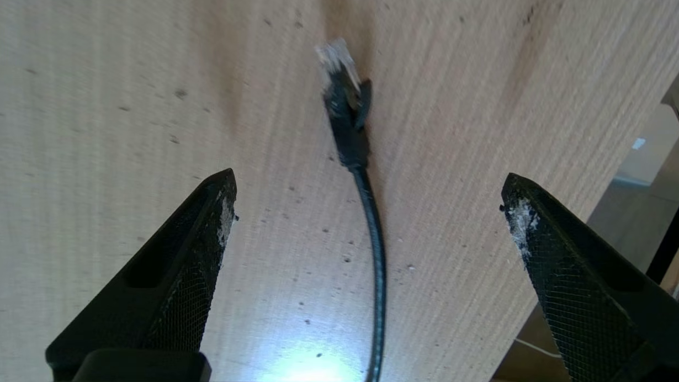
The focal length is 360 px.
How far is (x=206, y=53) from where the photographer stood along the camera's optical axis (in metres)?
0.118

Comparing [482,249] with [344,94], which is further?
[482,249]

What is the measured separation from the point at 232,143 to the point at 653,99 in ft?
0.497

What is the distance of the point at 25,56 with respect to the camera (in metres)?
0.117

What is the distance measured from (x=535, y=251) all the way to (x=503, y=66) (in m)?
0.064

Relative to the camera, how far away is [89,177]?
0.135 m

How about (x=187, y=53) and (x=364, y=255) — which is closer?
(x=187, y=53)

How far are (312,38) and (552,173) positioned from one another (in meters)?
0.103

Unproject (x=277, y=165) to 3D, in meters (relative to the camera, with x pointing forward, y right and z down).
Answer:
(0.136, -0.023, -0.009)

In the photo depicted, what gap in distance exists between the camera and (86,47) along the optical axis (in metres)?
0.116

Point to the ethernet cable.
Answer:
[377,244]

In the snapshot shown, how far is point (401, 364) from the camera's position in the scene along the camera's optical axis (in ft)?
0.593

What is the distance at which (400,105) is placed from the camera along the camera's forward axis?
0.127 meters

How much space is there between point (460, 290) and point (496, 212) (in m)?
0.041

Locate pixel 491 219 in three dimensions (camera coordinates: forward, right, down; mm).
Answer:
(147, 62, 12)

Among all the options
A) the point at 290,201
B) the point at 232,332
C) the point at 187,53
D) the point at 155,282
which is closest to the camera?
the point at 155,282

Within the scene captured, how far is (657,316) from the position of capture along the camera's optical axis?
64 mm

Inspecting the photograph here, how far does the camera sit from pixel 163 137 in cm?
12.9
